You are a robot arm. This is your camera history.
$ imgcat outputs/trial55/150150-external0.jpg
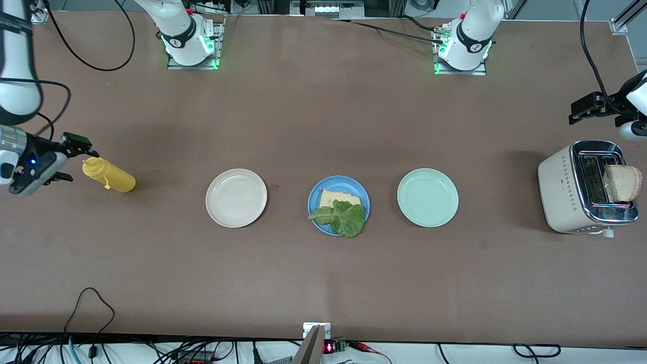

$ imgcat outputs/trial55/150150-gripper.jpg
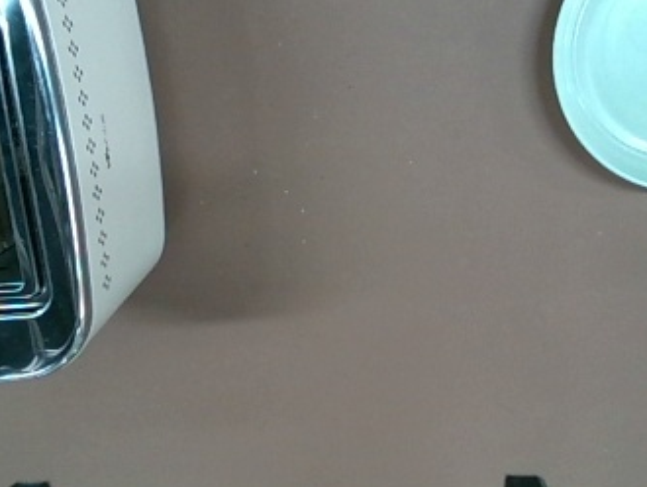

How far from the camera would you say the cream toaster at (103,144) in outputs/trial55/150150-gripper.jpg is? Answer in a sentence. The camera's distance to the cream toaster at (103,144) in outputs/trial55/150150-gripper.jpg comes out to 0.436 m.
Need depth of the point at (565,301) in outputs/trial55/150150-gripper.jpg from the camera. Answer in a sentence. The z-distance from the camera to the point at (565,301) in outputs/trial55/150150-gripper.jpg is 0.585 m.
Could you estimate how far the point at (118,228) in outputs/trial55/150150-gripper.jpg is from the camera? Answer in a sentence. The distance from the camera to the point at (118,228) in outputs/trial55/150150-gripper.jpg is 0.460 m.
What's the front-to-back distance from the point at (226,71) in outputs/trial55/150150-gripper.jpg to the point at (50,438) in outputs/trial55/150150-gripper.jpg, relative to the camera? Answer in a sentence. The additional distance from the camera to the point at (50,438) in outputs/trial55/150150-gripper.jpg, beyond the point at (226,71) in outputs/trial55/150150-gripper.jpg, is 0.097 m.
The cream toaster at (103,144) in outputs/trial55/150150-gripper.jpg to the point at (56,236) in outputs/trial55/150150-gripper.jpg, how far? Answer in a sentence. In the real scene, the cream toaster at (103,144) in outputs/trial55/150150-gripper.jpg and the point at (56,236) in outputs/trial55/150150-gripper.jpg are separated by 0.065 m, point to point.
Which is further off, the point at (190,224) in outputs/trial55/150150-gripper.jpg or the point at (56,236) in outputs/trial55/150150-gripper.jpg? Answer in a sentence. Of the pair the point at (190,224) in outputs/trial55/150150-gripper.jpg and the point at (56,236) in outputs/trial55/150150-gripper.jpg, the one farther out is the point at (190,224) in outputs/trial55/150150-gripper.jpg.
